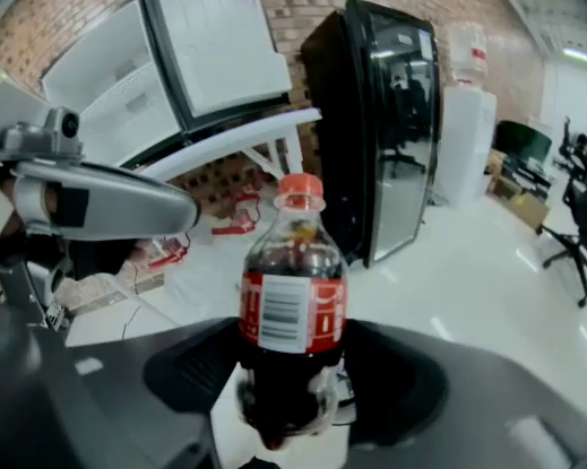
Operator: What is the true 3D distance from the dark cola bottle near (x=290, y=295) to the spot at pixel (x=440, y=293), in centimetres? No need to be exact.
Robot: Looks like 93 centimetres.
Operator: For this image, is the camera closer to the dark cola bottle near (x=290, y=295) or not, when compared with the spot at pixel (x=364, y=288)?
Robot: yes
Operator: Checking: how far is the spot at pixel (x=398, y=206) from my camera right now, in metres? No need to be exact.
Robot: Approximately 0.65 metres.
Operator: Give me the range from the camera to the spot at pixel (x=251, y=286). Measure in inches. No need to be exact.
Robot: 3 inches, roughly.
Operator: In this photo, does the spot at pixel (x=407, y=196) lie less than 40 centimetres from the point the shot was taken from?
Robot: no
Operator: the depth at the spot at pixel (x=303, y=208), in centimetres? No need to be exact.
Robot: Approximately 9 centimetres.
